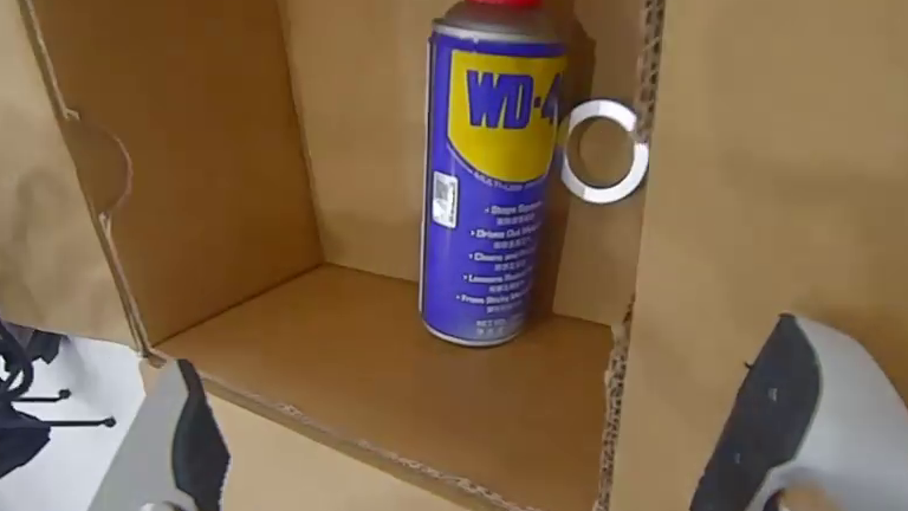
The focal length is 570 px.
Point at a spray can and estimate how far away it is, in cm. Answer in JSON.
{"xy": [493, 52], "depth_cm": 23.6}
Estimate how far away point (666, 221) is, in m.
0.131
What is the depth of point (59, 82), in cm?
27.3
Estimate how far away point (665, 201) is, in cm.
12.9
